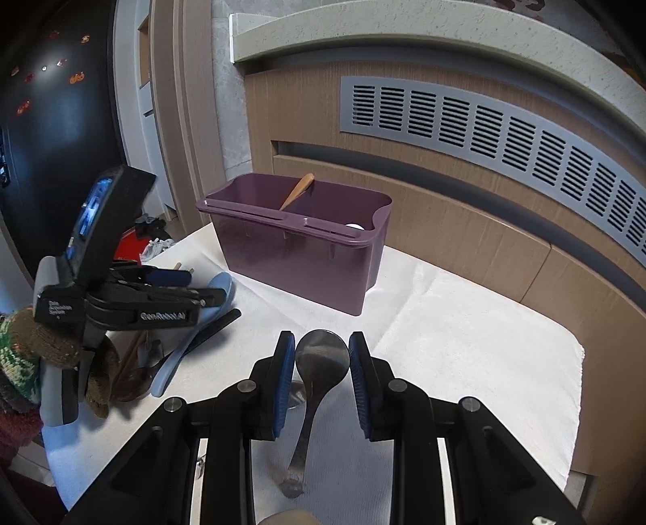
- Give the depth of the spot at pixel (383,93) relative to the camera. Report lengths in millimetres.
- It's about 226 millimetres away.
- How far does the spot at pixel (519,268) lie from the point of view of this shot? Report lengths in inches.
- It's about 9.2 inches away.
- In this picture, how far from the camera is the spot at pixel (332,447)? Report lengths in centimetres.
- It's roughly 15.3 centimetres from the lens.
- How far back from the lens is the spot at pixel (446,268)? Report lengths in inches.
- Around 11.9 inches.
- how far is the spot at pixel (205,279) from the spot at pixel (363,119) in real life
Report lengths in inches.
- Approximately 11.1 inches.
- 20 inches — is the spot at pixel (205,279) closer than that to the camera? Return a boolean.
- True
